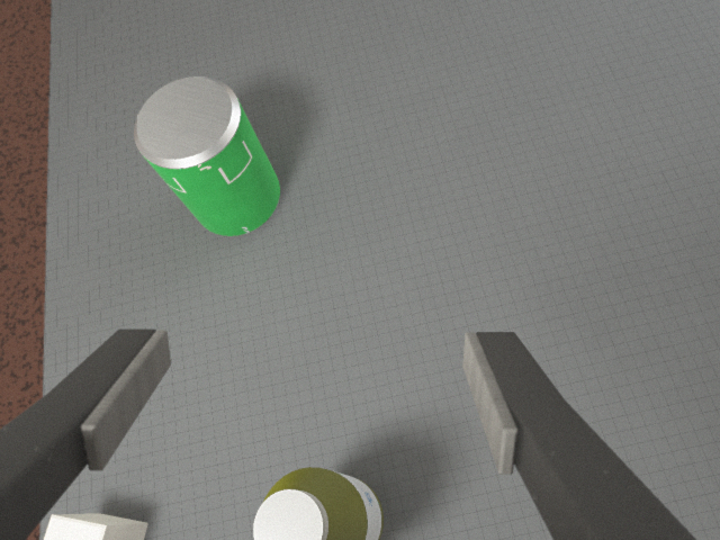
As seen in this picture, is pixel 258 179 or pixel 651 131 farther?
pixel 651 131

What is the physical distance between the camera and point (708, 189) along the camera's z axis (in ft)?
1.397

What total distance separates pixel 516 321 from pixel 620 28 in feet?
0.928

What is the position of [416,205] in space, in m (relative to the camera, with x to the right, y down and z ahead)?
(0.045, -0.051, 0.453)

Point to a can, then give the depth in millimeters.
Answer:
(208, 154), 366 millimeters

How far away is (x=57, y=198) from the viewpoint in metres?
0.503

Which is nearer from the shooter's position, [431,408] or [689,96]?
[431,408]

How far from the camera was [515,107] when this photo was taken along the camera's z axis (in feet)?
1.561

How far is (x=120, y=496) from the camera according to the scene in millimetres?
398

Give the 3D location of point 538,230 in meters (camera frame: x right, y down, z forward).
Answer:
(0.135, -0.030, 0.432)

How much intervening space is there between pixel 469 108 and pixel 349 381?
0.250 metres

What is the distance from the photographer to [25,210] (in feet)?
4.136

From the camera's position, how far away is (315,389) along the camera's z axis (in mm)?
408

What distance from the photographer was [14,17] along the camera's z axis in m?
1.508

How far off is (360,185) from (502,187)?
4.46 inches

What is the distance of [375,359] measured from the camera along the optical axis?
1.347ft

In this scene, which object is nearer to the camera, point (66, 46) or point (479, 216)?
point (479, 216)

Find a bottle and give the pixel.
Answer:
[323, 516]

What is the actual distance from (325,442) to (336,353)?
0.063 metres
